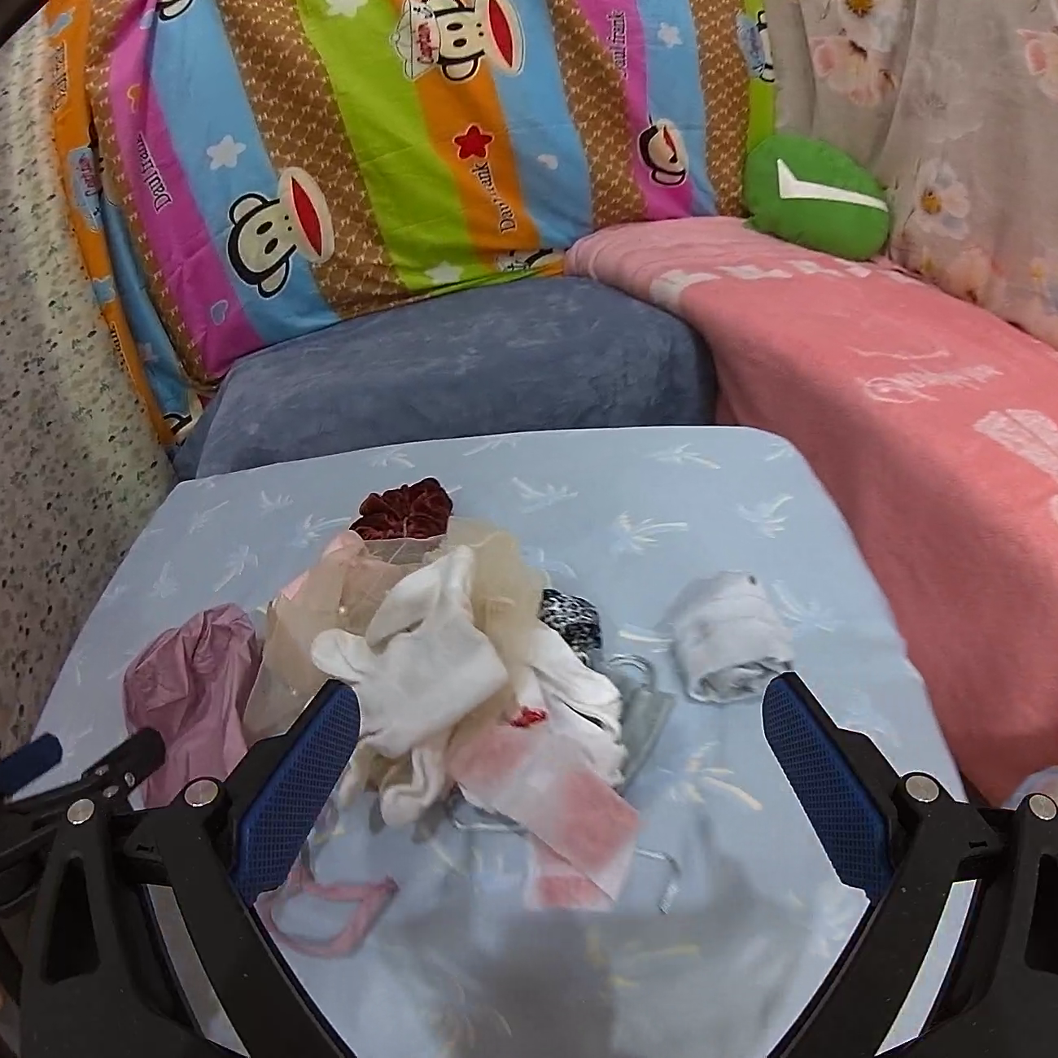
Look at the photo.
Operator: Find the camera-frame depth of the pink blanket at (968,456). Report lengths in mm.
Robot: 316 millimeters from the camera.
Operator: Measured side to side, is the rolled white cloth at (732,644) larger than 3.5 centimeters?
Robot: yes
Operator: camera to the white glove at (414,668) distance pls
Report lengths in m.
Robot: Somewhere near 0.197 meters.
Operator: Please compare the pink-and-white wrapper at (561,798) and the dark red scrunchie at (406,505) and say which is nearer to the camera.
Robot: Should be the pink-and-white wrapper.
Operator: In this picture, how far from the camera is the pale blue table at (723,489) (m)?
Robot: Looks like 0.370 meters.
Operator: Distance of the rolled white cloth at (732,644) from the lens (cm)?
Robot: About 22.8 centimeters.
